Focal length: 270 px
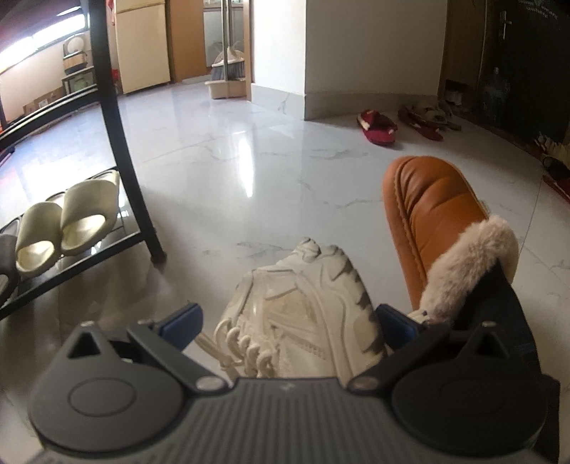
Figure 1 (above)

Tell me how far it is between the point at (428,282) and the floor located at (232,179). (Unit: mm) 440 mm.
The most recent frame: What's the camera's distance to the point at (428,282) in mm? 225 mm.
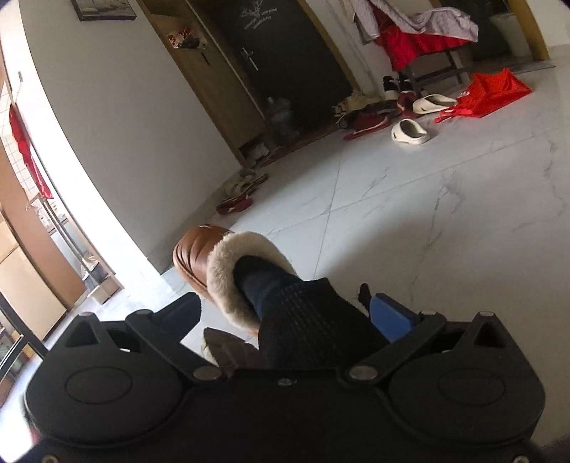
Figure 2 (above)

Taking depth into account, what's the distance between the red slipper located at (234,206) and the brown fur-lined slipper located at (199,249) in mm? 824 mm.
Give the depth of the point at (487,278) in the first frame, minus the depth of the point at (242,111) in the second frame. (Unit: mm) -1957 mm.
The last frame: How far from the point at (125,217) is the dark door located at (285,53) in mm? 2192 mm.
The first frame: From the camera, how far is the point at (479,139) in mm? 922 mm.
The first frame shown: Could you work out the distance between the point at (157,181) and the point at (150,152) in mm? 216 mm.
